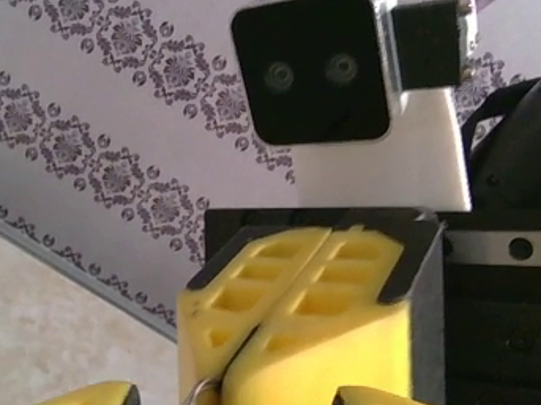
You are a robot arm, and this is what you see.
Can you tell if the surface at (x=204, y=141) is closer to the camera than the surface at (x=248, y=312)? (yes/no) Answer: no
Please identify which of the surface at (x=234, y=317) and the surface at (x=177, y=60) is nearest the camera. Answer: surface at (x=234, y=317)
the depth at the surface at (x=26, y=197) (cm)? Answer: 65.1
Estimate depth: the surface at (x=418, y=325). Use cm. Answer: 12.7
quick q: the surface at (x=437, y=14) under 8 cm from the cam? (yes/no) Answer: no
